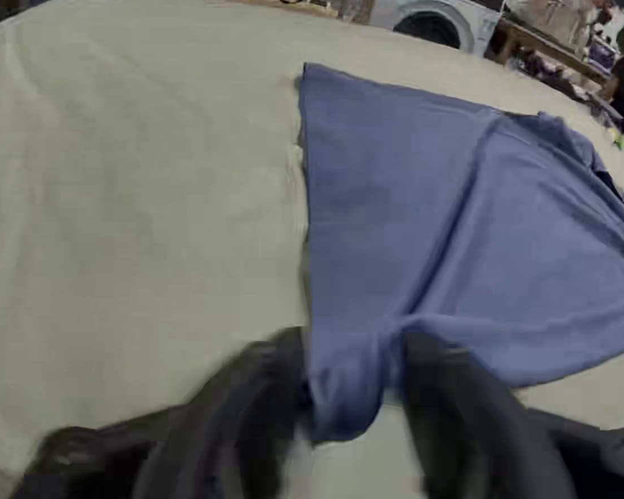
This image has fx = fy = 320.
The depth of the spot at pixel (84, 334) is 148mm.
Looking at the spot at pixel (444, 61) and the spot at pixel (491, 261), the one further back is the spot at pixel (444, 61).
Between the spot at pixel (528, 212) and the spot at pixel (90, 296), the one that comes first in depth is the spot at pixel (90, 296).
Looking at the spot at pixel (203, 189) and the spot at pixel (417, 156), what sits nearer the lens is the spot at pixel (203, 189).
